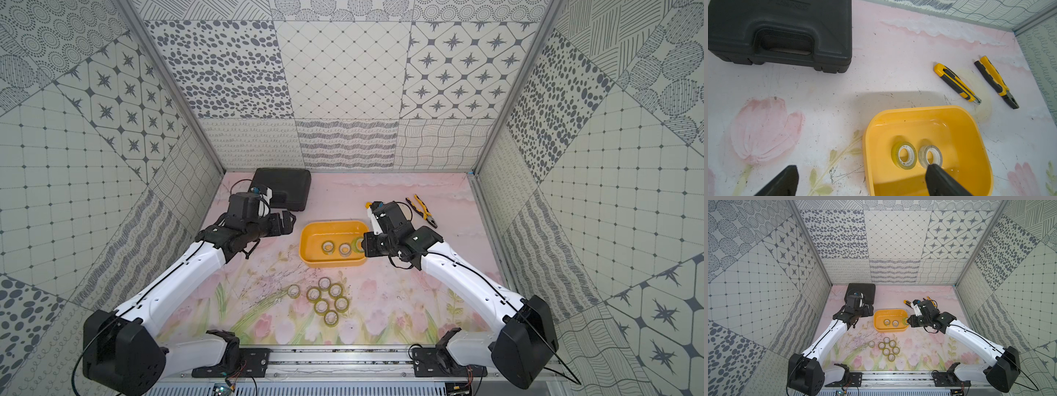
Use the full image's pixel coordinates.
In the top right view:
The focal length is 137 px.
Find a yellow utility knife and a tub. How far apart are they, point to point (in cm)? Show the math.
Yellow utility knife: at (956, 84), depth: about 36.6 cm
Tub: at (865, 145), depth: about 21.2 cm
Difference across the image: about 26.7 cm
Depth difference = 36.6 - 21.2 = 15.4 cm
Distance = sqrt(difference across the image^2 + depth difference^2) = sqrt(26.7^2 + 15.4^2) = 30.8 cm
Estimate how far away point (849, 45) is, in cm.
26.0
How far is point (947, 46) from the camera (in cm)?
43.0
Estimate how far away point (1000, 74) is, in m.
0.456
